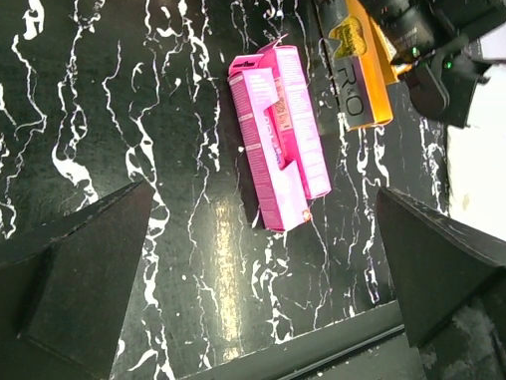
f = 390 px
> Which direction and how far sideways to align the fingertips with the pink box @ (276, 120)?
7 millimetres right
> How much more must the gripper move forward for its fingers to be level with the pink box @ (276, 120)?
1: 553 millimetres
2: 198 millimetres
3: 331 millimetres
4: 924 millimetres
2
